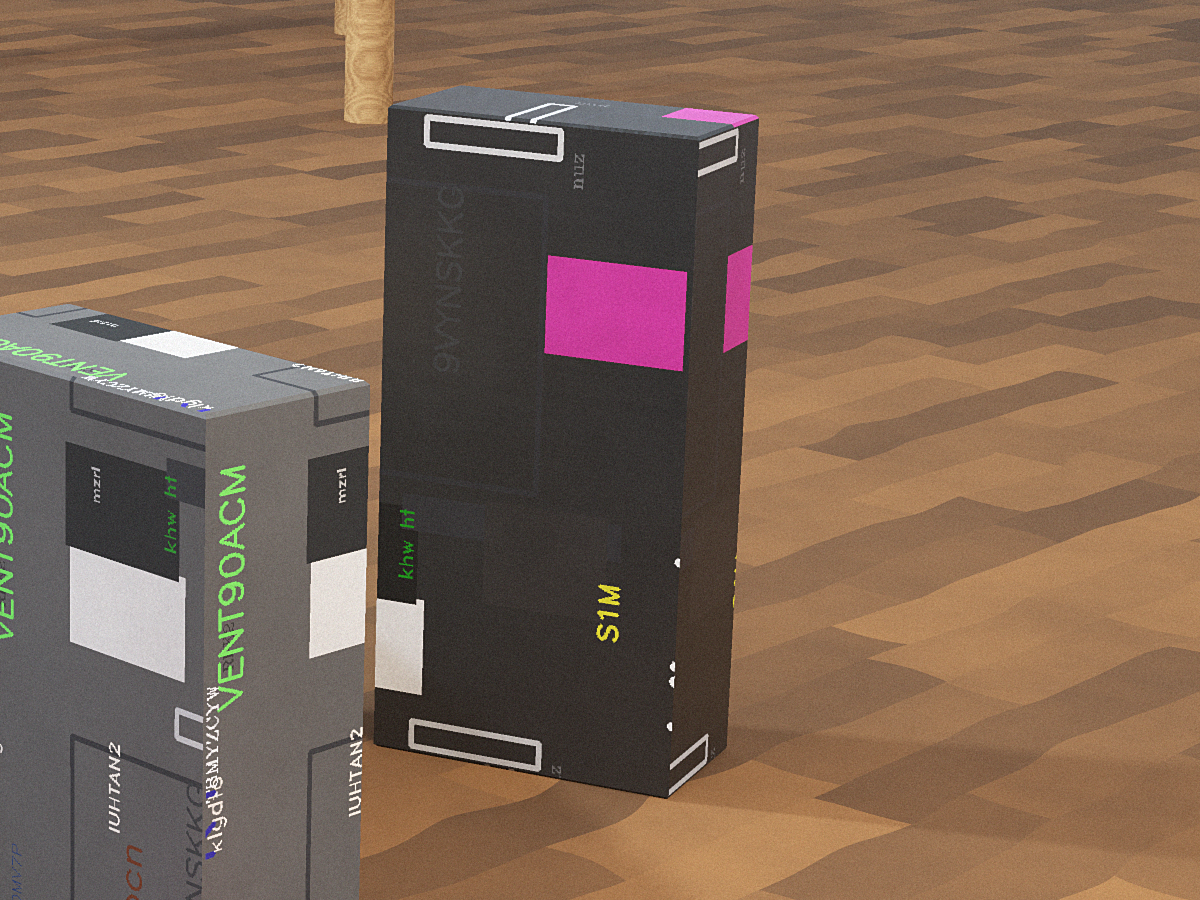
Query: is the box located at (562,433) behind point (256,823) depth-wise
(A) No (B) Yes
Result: B
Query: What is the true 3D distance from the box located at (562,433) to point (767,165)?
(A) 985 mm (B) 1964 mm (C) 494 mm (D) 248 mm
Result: A
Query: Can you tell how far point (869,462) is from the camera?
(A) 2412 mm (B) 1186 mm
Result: B
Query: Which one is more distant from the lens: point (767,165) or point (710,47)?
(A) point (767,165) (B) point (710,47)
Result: B
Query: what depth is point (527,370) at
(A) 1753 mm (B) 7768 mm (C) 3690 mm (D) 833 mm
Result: D
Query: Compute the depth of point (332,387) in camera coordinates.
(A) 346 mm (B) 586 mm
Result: B
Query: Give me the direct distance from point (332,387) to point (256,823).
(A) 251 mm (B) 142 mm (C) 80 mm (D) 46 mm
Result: C
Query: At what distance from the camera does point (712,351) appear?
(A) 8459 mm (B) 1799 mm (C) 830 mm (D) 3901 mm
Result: C
